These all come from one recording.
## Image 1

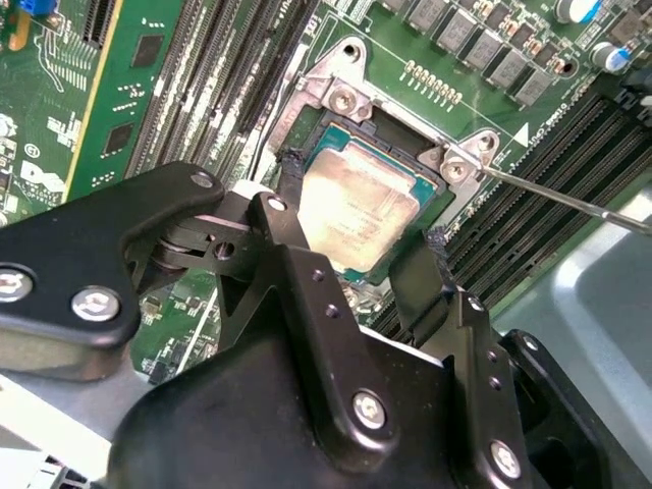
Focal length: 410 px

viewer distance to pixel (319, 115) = 5.4 inches.
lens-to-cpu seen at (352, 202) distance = 5.7 inches.
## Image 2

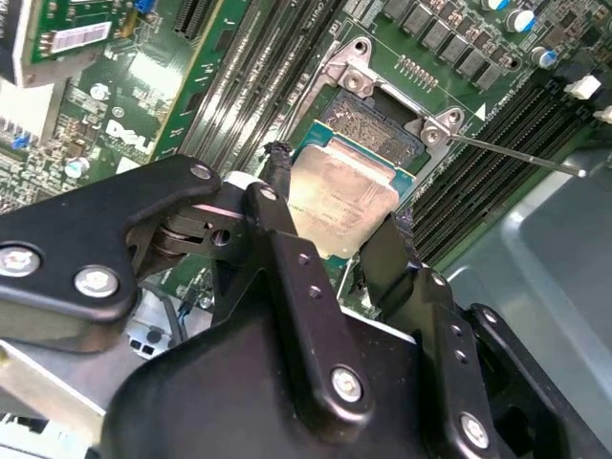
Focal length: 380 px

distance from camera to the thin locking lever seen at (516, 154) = 5.5 inches.
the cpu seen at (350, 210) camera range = 5.8 inches.
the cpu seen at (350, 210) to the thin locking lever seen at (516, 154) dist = 2.6 inches.
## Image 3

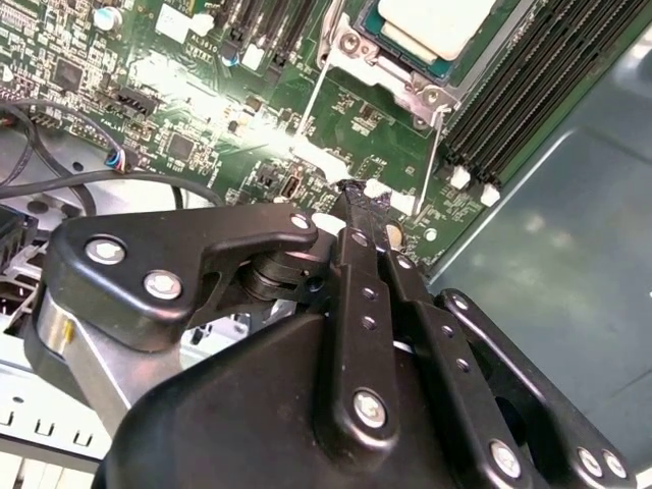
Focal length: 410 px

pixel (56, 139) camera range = 8.6 inches.
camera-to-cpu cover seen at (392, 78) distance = 7.3 inches.
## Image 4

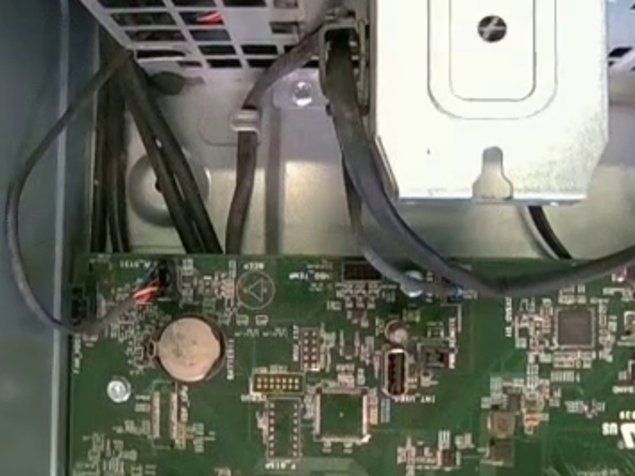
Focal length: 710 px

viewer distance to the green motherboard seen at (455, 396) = 8.9 inches.
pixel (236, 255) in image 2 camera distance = 4.3 inches.
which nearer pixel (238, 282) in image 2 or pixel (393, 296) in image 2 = Pixel (238, 282) in image 2.
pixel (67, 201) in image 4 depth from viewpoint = 9.0 inches.
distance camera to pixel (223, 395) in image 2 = 2.2 inches.
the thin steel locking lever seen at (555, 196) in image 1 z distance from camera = 4.3 inches.
